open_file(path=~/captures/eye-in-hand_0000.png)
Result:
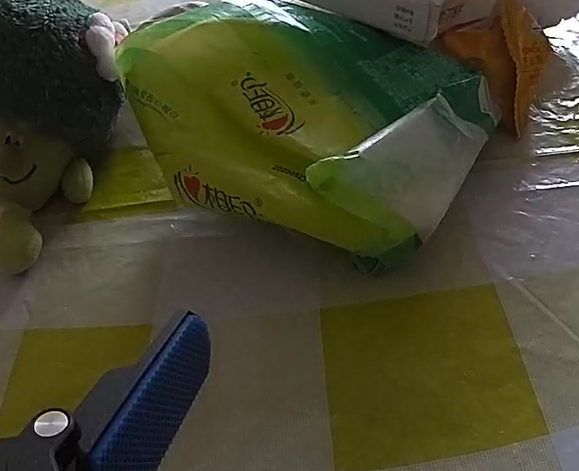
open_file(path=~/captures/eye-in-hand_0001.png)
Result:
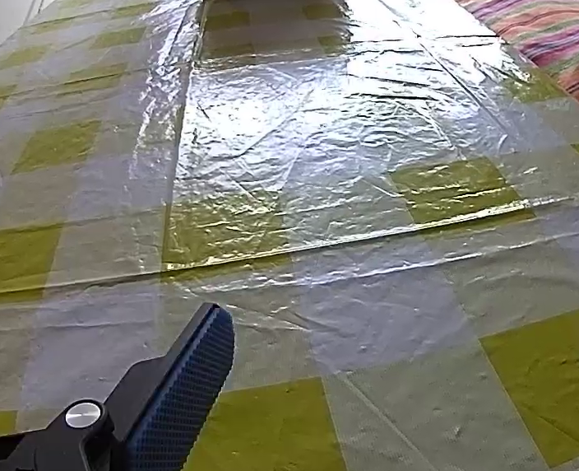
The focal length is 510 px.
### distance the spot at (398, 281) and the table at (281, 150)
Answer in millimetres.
117 mm

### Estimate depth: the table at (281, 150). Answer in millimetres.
282 mm

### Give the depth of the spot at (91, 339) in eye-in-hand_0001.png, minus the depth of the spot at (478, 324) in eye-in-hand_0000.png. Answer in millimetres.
43 mm

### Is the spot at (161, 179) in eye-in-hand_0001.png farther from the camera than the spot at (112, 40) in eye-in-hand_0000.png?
yes

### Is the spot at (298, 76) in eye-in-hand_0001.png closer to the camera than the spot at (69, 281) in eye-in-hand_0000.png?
no

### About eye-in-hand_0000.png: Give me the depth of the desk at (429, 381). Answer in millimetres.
135 mm

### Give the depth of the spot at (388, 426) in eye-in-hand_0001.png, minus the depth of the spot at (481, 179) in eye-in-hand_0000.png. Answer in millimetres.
-43 mm

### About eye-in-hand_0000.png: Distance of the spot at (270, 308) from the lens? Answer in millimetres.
165 mm

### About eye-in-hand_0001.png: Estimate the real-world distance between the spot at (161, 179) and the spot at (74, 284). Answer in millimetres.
82 mm

